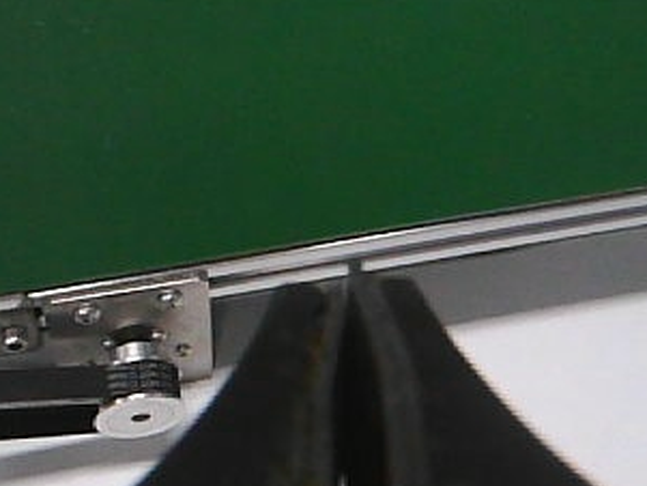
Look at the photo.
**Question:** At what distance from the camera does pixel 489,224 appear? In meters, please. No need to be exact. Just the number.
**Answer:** 0.34

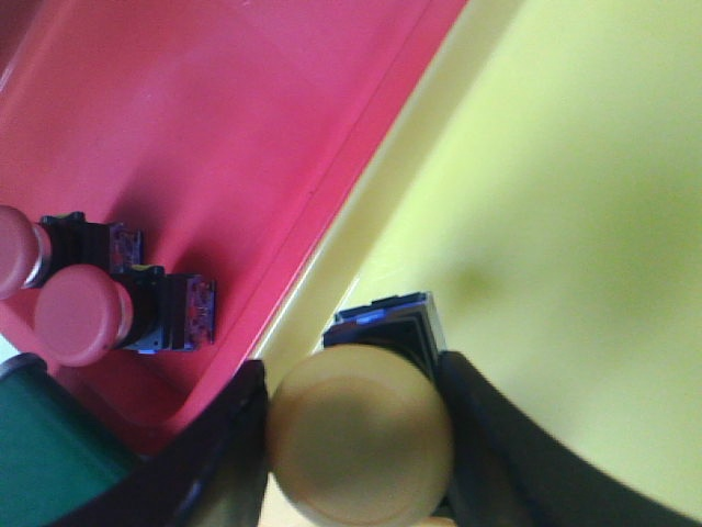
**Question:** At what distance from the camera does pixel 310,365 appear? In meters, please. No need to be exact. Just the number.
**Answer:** 0.10

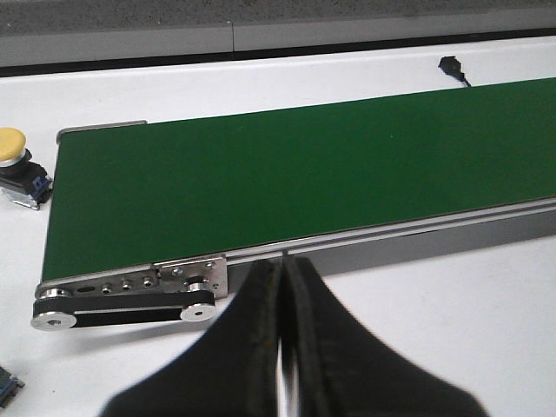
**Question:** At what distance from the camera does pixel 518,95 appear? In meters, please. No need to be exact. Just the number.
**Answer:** 0.45

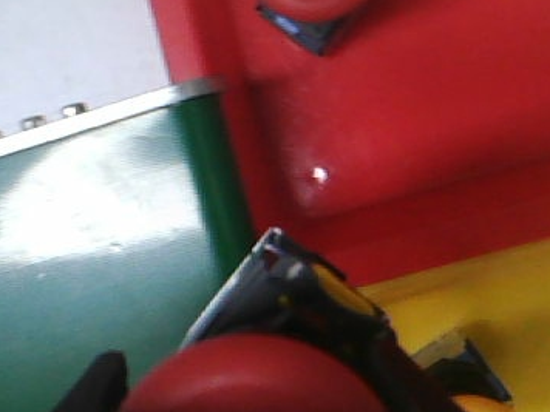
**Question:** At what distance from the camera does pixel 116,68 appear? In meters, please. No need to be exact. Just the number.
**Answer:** 0.29

